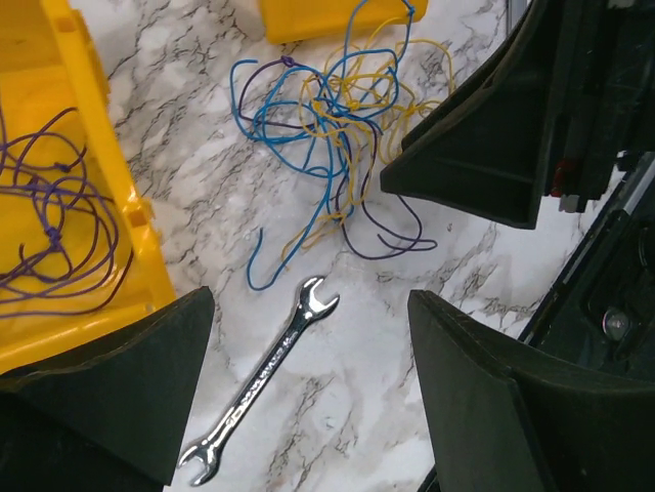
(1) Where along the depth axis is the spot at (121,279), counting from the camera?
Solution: Roughly 23.2 cm from the viewpoint.
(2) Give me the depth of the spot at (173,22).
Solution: It's about 26.0 cm away.
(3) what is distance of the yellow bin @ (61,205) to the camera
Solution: The camera is 21.4 cm from the yellow bin @ (61,205).
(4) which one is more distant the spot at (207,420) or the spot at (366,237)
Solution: That would be the spot at (366,237).
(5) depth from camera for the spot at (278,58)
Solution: Depth: 28.0 cm.
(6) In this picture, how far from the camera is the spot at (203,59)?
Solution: 26.4 cm.
